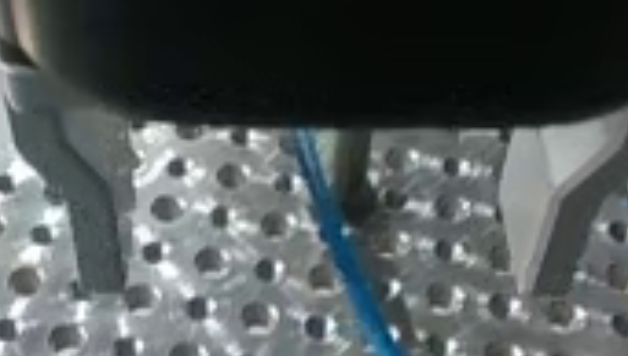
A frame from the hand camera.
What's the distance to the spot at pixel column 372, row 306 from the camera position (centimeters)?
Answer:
26.2
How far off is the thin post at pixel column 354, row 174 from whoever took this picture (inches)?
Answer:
10.9
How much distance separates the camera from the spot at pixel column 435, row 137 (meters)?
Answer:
0.302
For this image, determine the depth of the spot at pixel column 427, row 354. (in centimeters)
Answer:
25.7
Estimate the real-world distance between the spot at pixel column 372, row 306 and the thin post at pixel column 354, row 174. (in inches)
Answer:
1.4
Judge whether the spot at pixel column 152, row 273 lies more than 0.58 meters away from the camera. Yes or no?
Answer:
No
